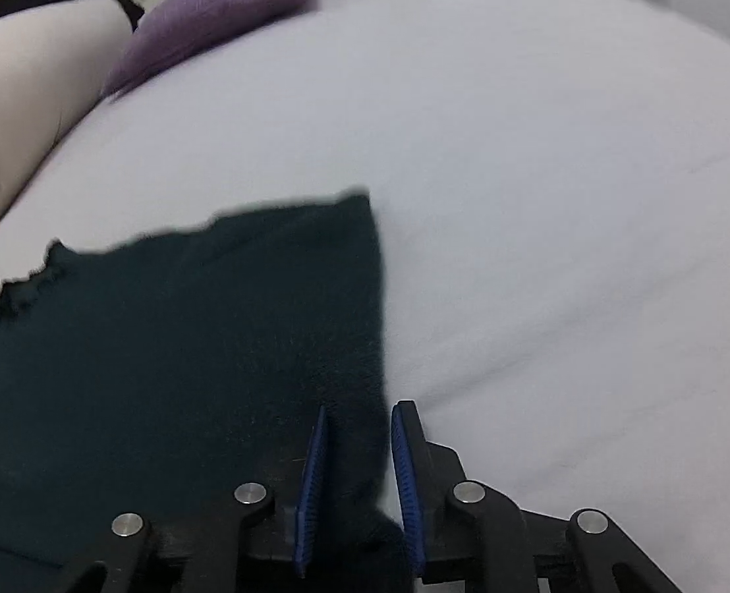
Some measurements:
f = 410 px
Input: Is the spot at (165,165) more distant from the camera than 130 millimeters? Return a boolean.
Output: True
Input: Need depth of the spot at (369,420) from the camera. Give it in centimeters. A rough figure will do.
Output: Approximately 13 centimeters.
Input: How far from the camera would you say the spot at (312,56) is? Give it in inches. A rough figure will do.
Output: Approximately 14 inches.
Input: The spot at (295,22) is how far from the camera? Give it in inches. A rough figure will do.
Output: Approximately 20 inches.
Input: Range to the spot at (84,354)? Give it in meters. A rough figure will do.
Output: Approximately 0.19 meters.
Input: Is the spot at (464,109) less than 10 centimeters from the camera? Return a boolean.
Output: False
